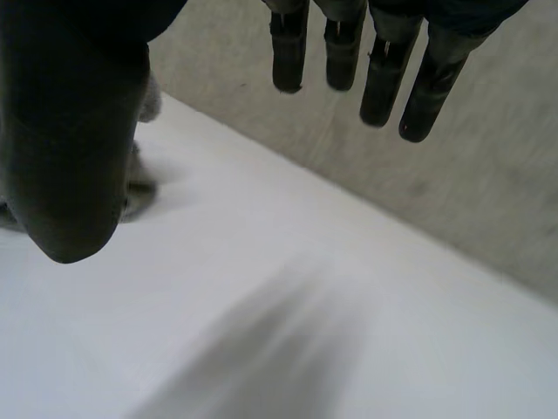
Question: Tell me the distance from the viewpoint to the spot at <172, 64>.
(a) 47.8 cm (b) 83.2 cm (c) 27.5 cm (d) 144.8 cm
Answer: b

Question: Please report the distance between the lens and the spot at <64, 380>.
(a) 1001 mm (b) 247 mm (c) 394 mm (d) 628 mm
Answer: b

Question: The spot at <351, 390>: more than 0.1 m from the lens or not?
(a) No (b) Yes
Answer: b

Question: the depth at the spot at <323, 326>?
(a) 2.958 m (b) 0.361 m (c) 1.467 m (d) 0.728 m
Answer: b

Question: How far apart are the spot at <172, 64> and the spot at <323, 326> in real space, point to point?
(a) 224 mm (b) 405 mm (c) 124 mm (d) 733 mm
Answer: d

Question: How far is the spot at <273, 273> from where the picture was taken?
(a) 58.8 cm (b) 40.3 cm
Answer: b

